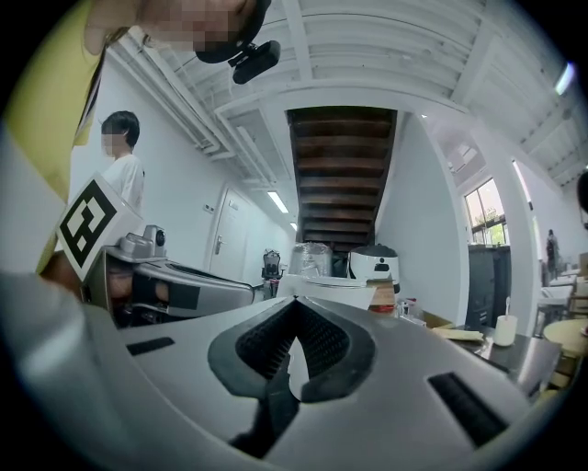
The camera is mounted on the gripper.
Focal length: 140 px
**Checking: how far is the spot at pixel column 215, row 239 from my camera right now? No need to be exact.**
Around 222 centimeters

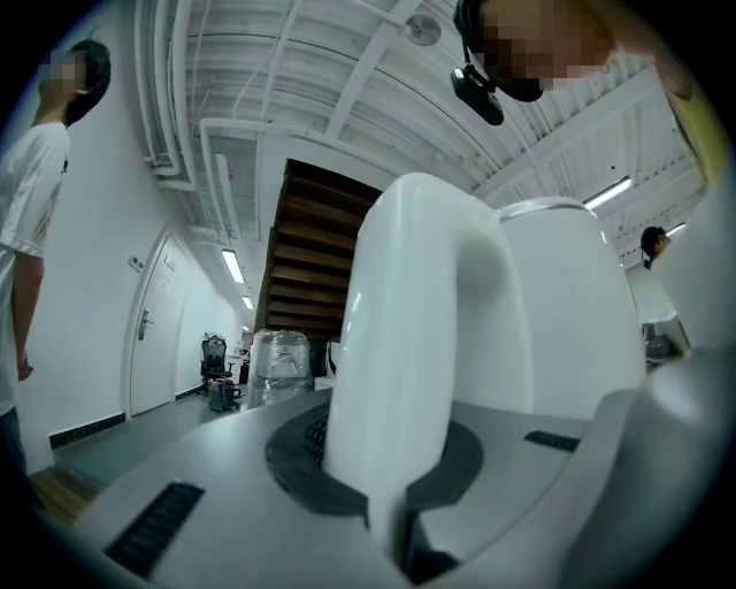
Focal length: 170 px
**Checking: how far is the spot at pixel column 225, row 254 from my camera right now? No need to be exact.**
Around 232 centimeters

